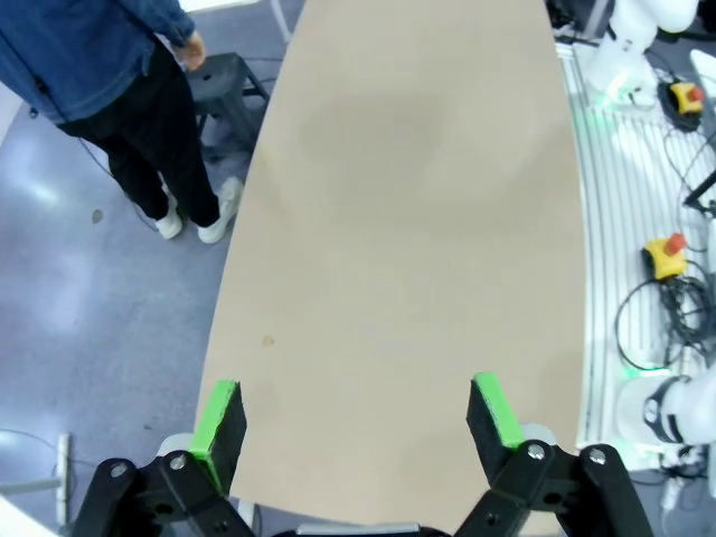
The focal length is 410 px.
[request] Pick the nearer of the spot at <526, 237> and the spot at <216, 248>.
[reply] spot at <526, 237>
[request] I'd like the distance from the camera to the spot at <597, 91>. Report lengths in centimetres. Number only.
[reply] 82.6
[request] Are the camera and the spot at <628, 405> separated by more than 30 cm? (Y/N)
[reply] Y.
[request] I need to know which is nearer the camera, the spot at <200, 110> or the spot at <620, 159>.
[reply] spot at <620, 159>
[request] please estimate depth for the spot at <288, 439>
Report lengths in centimetres. Number only.
[reply] 57.6
